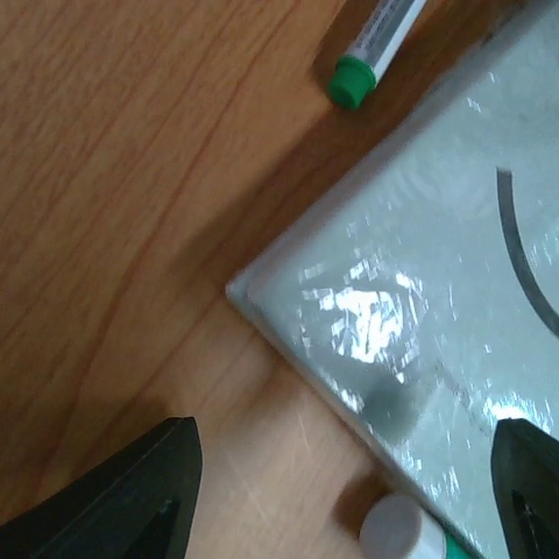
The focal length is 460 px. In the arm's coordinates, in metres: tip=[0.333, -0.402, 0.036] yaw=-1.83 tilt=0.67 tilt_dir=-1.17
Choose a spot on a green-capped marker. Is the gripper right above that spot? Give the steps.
Green-capped marker: at (354, 79)
Going straight down, the gripper lands at: (300, 416)
Offset right in the image: about 0.010 m
Offset up in the image: about 0.082 m
Image right, in the arm's axes = (cos(yaw), sin(yaw)) = (cos(-1.83), sin(-1.83)) = (-0.256, -0.967)
Image up, in the arm's axes = (-sin(yaw), cos(yaw)) = (0.967, -0.256)
Move = offset right * image right + offset up * image up = 0.010 * (-0.256, -0.967) + 0.082 * (0.967, -0.256) = (0.077, -0.031) m
Target = tip + move = (0.333, -0.402) + (0.077, -0.031) = (0.410, -0.433) m
Length of the move = sqrt(0.077^2 + (-0.031)^2) = 0.083 m
Lined up (within 0.02 m)? 0.083 >= 0.02, so no
